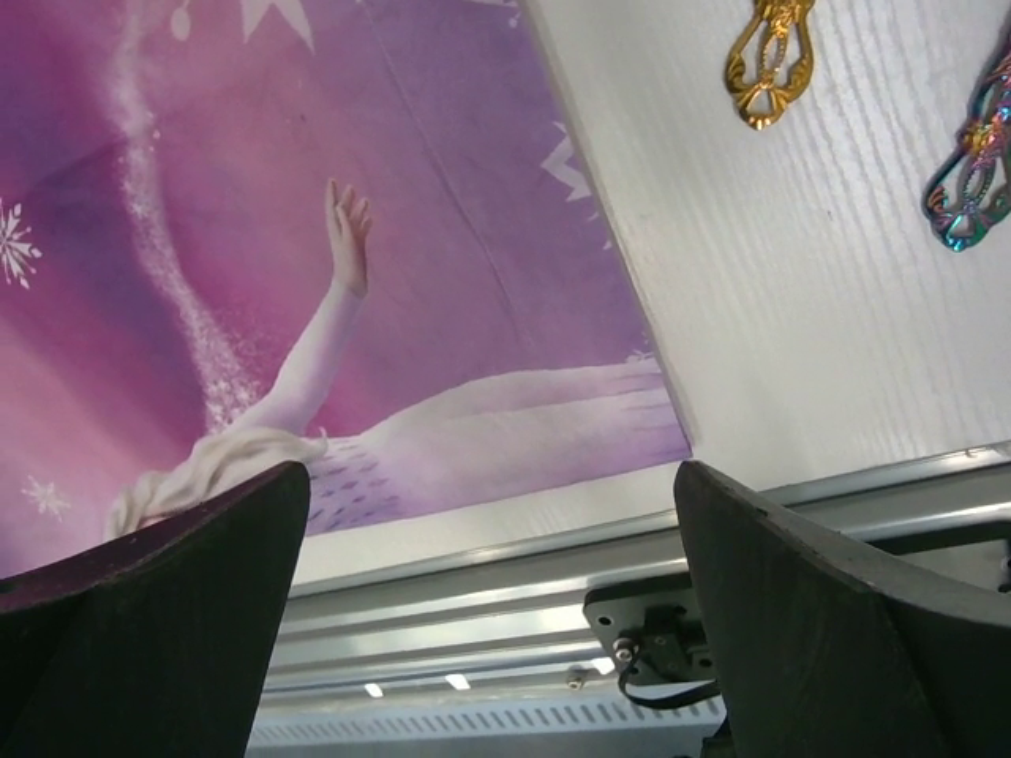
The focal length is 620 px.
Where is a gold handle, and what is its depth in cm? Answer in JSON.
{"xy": [770, 56], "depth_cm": 18.8}
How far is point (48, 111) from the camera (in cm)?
25.1
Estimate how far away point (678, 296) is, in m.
0.233
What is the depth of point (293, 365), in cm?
29.2
